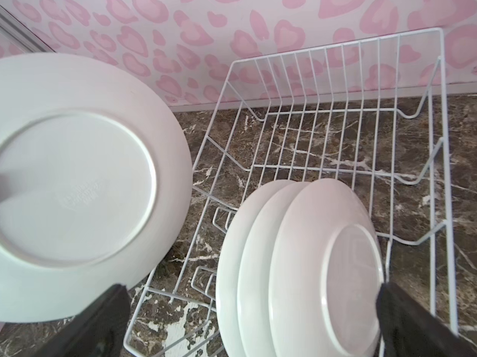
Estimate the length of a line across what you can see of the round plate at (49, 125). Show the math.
Real size ≈ 18.5 cm
Opposite edges: (27, 54), (56, 318)
Size in pixels = sqrt((56 - 27)^2 + (318 - 54)^2) = 266 px
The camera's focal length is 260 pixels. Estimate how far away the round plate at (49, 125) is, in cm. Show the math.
Depth = focal length * real size / size in pixels = 260 * 18.5 / 266 = 18.1 cm
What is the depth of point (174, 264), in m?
0.470
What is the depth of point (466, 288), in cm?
29.4
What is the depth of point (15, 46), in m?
0.633
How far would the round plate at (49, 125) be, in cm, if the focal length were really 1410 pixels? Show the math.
Depth = focal length * real size / size in pixels = 1410 * 18.5 / 266 = 98.1 cm
